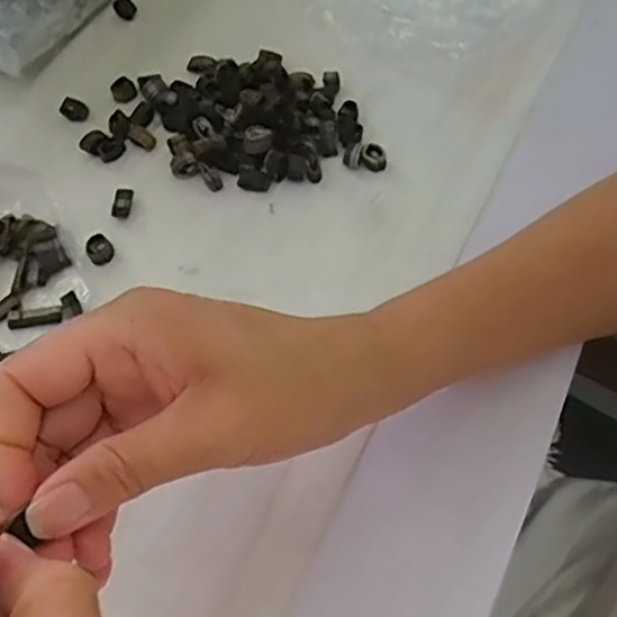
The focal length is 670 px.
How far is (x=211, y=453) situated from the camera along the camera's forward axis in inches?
8.92

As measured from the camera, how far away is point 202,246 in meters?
0.39

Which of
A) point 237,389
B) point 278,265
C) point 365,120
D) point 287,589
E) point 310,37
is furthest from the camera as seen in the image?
point 310,37

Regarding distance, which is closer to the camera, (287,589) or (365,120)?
(287,589)

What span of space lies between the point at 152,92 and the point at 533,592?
1.333ft

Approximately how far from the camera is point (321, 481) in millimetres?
295

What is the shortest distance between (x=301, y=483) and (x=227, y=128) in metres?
0.23

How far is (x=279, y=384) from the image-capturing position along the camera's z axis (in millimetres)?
229

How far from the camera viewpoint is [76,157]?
0.43 m

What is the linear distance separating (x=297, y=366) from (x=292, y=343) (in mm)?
10

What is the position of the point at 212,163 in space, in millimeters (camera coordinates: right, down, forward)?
(-58, -89, 417)

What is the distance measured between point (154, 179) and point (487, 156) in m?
0.21

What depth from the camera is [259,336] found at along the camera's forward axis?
9.31 inches

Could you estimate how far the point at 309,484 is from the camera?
297 millimetres

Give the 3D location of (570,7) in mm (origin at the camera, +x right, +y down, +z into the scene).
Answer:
(199, -228, 515)

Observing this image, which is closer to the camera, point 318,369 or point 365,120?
point 318,369

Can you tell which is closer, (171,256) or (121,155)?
(171,256)

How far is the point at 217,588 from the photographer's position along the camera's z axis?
11.58 inches

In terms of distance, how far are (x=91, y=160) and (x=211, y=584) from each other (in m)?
0.27

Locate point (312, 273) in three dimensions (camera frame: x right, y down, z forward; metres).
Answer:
(0.003, -0.020, 0.384)

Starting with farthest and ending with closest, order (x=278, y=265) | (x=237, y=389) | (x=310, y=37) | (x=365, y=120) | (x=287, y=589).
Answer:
(x=310, y=37) > (x=365, y=120) > (x=278, y=265) > (x=287, y=589) > (x=237, y=389)

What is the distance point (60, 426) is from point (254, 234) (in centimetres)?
18.2

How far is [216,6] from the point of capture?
50.1 cm
